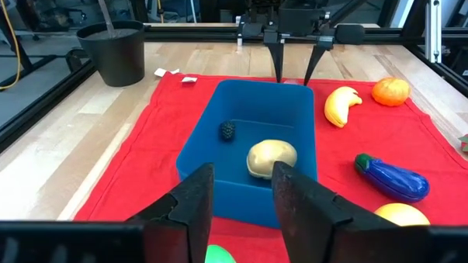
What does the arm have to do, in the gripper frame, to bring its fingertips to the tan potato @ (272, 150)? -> right 45 mm / down 62 mm / forward 161 mm
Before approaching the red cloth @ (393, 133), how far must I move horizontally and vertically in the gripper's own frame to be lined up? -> right 230 mm / down 67 mm
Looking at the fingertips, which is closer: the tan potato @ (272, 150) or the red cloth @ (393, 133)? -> the tan potato
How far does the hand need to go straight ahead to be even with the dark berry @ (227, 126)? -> approx. 230 mm
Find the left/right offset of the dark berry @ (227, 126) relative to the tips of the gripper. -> left 3 mm
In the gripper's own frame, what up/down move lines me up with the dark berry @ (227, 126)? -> down 57 mm
